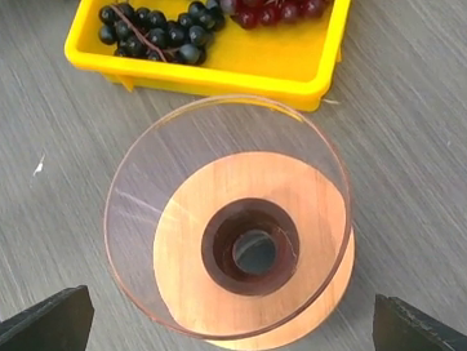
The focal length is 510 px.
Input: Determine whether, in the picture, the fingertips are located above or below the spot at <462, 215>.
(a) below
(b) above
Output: (a)
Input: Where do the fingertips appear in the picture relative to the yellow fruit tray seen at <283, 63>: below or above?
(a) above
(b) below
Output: (b)
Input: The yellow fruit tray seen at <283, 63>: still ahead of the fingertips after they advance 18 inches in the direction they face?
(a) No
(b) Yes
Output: (a)
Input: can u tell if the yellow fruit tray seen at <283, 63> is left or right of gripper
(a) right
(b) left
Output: (a)
